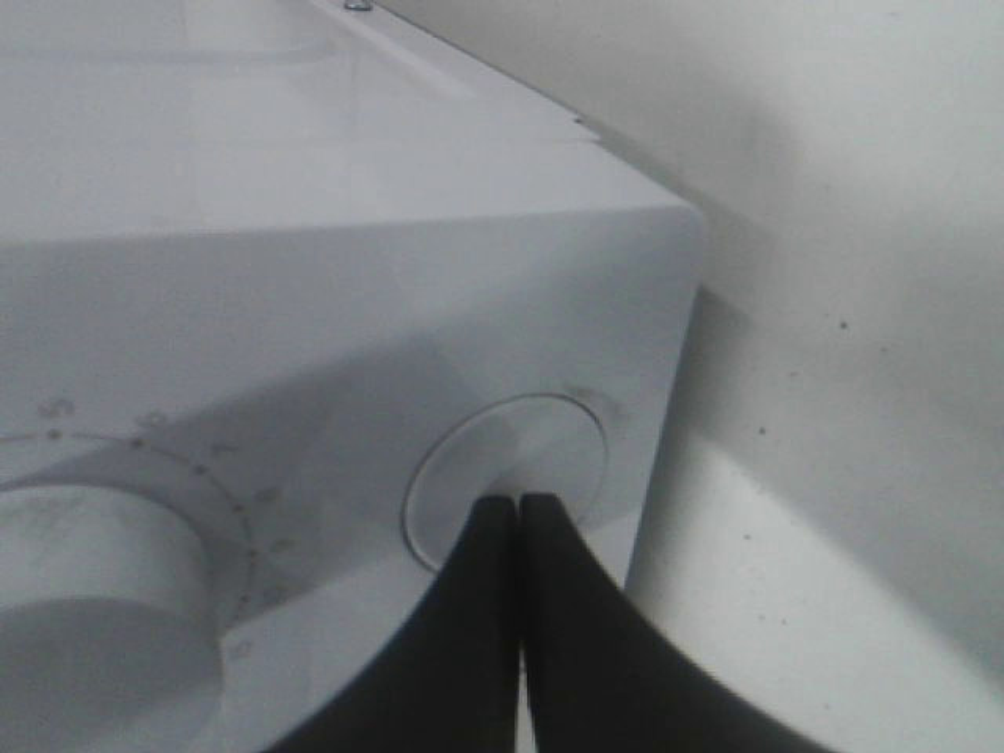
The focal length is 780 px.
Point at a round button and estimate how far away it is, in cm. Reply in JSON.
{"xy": [535, 443], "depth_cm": 12.1}
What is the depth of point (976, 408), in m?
0.102
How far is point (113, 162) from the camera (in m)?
0.097
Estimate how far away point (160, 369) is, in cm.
8.8
